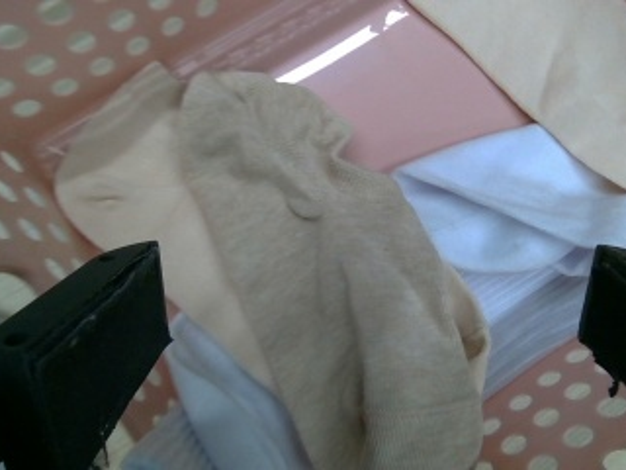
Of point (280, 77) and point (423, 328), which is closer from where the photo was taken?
point (423, 328)

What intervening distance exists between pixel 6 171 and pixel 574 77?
232 mm

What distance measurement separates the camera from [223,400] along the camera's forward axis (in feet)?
0.469

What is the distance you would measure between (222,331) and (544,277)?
138mm

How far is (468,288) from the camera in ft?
0.509

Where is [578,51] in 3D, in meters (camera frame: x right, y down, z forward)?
(0.124, -0.086, 0.191)

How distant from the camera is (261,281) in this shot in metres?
0.161

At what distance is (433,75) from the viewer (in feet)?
0.621

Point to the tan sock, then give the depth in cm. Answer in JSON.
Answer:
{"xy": [331, 294], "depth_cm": 15.1}

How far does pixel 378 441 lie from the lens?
0.130m

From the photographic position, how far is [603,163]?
180mm

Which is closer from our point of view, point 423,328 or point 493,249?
point 423,328

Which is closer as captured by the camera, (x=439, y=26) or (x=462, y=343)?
(x=462, y=343)

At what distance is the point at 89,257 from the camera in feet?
0.538

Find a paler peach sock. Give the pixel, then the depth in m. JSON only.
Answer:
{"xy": [130, 210], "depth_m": 0.170}

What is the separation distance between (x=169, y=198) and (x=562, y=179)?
16.8 cm

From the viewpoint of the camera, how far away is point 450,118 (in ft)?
0.617

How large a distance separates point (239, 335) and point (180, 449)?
4.3 cm

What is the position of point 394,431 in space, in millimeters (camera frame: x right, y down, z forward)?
(25, 61, 129)
